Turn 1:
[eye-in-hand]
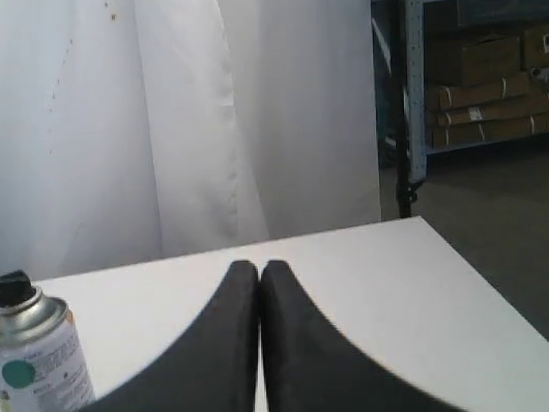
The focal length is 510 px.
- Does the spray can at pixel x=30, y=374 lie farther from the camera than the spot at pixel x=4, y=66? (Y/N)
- N.
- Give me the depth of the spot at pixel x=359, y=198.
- 970 millimetres.
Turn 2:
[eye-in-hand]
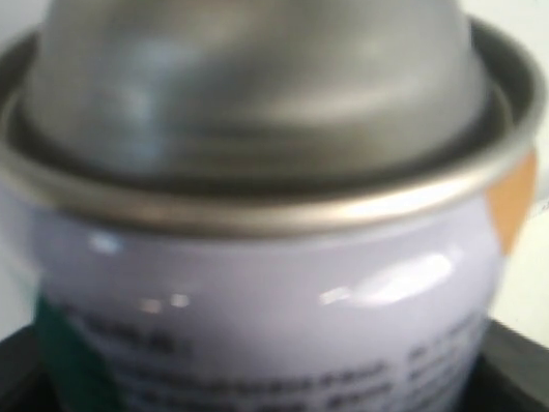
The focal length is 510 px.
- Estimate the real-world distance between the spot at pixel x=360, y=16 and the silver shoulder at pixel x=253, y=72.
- 54 millimetres.
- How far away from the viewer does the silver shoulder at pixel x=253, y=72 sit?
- 180 millimetres.
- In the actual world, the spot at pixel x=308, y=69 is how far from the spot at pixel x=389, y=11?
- 48 millimetres.
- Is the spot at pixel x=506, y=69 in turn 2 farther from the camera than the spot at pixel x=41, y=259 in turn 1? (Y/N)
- N.
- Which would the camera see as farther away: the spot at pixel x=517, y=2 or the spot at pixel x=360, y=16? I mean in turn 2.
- The spot at pixel x=517, y=2.
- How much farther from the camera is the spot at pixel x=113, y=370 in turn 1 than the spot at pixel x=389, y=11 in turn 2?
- 303 millimetres.
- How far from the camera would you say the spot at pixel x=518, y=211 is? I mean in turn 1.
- 2736 millimetres.
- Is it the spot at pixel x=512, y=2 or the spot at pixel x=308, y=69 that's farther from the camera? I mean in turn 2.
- The spot at pixel x=512, y=2.
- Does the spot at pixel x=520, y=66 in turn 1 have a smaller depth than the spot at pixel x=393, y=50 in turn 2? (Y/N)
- N.
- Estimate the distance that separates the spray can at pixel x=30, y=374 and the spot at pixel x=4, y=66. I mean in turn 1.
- 680 millimetres.
